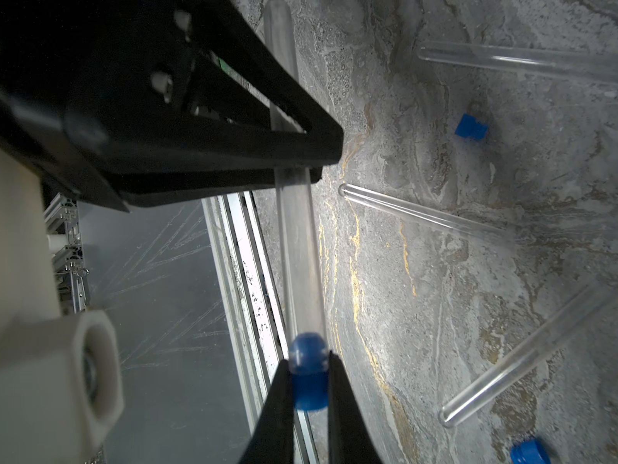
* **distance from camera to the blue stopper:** 8.5 cm.
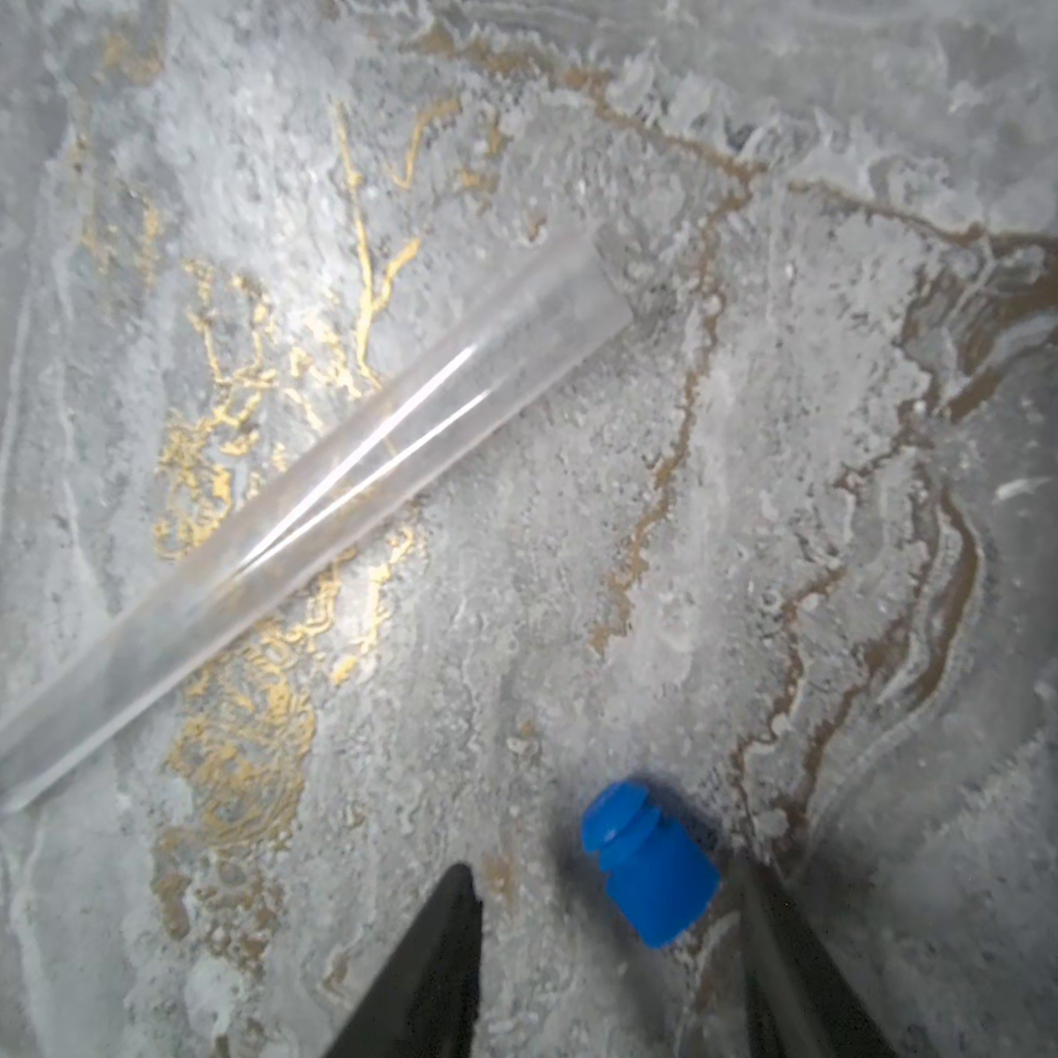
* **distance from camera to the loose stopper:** 10.0 cm.
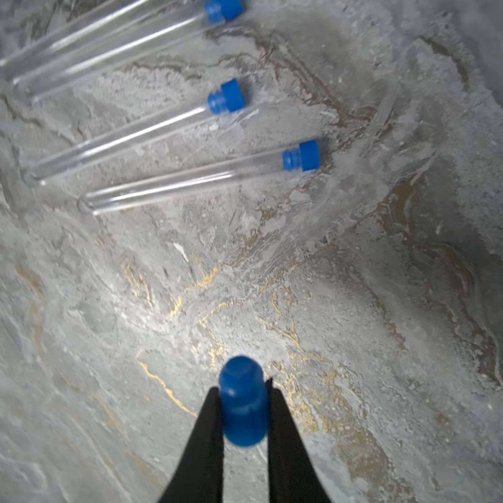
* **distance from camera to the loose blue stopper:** 8.1 cm.
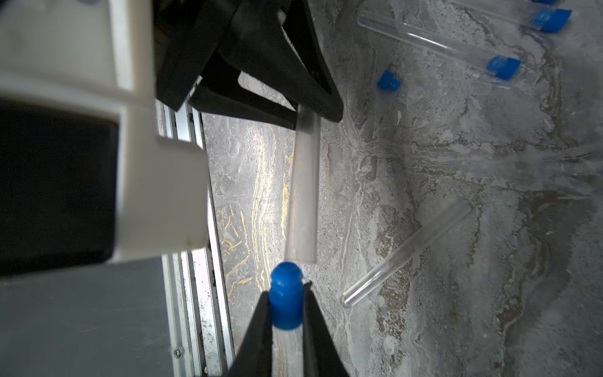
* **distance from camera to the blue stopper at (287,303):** 8.4 cm.
